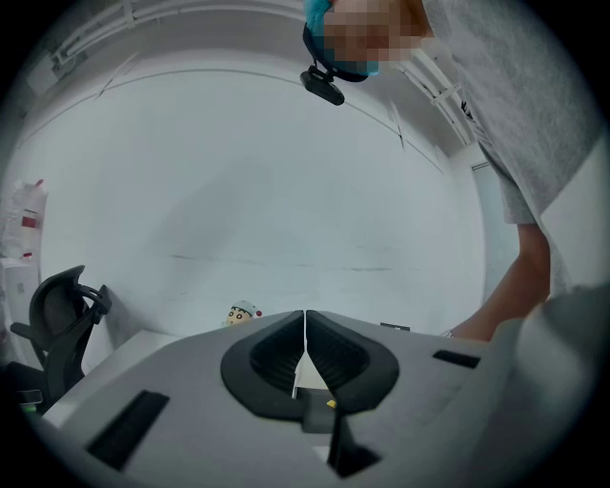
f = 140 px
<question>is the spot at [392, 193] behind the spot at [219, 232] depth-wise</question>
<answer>yes</answer>
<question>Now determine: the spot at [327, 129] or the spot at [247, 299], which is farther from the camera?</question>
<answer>the spot at [327, 129]</answer>
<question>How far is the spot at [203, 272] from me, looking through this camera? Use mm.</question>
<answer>453 mm</answer>
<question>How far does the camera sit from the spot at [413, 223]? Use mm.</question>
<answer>863 mm</answer>
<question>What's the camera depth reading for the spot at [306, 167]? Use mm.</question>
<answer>611 mm</answer>
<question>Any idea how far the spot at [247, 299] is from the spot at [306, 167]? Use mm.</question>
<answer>613 mm</answer>
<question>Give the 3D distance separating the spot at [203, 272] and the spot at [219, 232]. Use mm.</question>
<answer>158 mm</answer>
